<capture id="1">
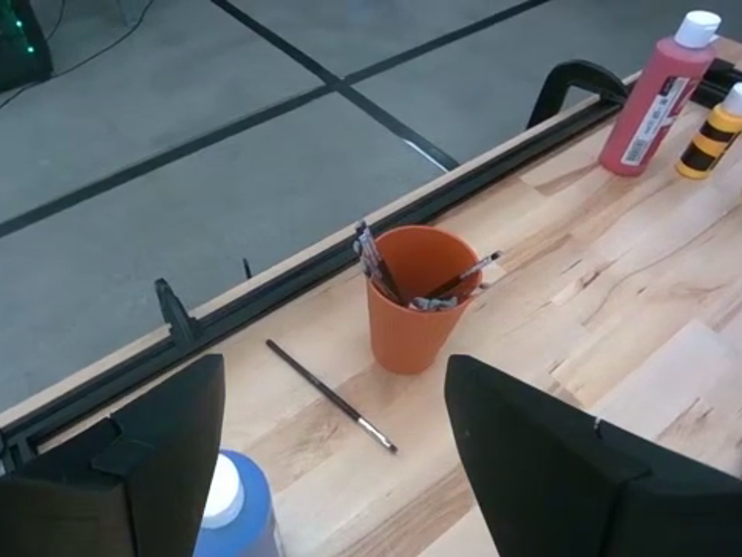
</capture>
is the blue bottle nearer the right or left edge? left
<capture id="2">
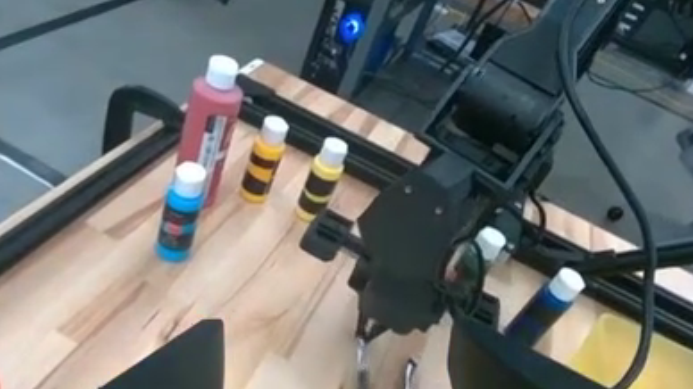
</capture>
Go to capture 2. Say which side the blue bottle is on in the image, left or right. left
